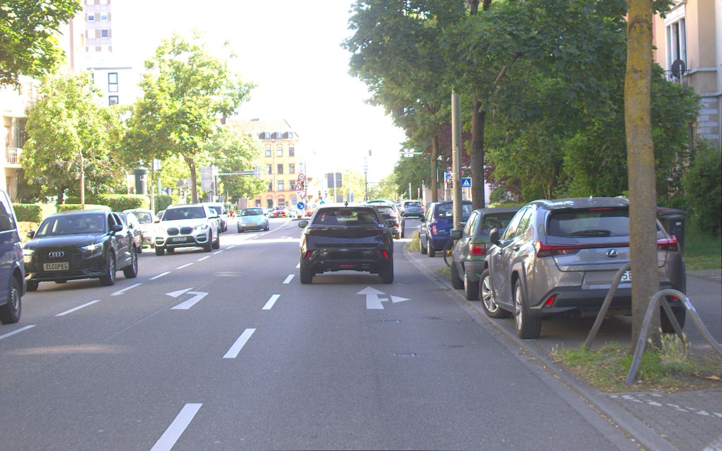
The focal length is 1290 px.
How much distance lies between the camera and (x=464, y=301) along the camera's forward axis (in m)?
19.8

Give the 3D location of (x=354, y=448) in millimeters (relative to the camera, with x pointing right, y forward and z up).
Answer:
(-27, 8165, -1436)

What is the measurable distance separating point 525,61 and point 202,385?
1590 cm

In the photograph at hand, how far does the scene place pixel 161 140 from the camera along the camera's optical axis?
184 ft

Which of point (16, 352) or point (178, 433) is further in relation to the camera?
point (16, 352)

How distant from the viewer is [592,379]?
431 inches

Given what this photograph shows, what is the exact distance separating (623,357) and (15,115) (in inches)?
2644

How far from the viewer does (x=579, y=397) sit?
1024 centimetres

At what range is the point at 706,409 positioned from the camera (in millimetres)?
9417

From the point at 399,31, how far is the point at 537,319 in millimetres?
11143

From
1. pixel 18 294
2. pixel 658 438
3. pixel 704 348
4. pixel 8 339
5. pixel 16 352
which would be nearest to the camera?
pixel 658 438

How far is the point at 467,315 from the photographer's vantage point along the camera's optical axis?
1770 centimetres

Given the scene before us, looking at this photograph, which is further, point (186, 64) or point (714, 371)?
point (186, 64)

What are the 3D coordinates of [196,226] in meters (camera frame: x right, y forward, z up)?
(-5.37, 42.65, -0.18)

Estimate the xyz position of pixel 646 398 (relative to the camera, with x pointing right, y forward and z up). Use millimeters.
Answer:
(2211, 9886, -1352)

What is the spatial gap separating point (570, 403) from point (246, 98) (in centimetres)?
5861

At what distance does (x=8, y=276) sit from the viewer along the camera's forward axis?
655 inches

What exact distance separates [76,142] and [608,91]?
21.0m

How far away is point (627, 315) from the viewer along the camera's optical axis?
1357 cm

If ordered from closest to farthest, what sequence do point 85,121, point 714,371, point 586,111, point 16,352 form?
1. point 714,371
2. point 16,352
3. point 586,111
4. point 85,121

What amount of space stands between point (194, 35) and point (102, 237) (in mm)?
43707

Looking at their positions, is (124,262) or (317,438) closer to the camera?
(317,438)

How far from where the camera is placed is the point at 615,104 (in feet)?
70.2
